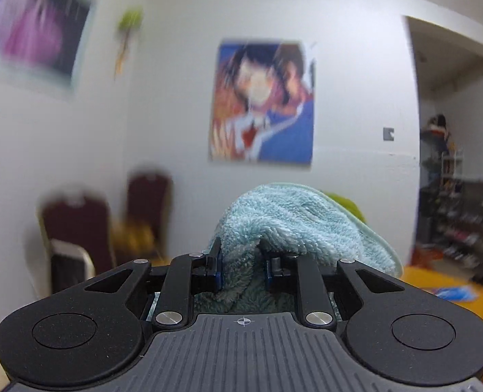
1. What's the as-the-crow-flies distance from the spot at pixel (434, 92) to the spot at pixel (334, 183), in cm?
About 339.5 centimetres.
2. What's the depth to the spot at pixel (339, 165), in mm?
About 1635 millimetres.
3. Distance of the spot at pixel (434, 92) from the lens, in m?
About 3.088 metres.
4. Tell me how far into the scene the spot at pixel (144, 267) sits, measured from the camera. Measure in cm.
About 8.3 centimetres.
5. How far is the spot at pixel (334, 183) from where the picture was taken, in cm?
About 164.9 centimetres.
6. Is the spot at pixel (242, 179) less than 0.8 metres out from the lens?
Nope.
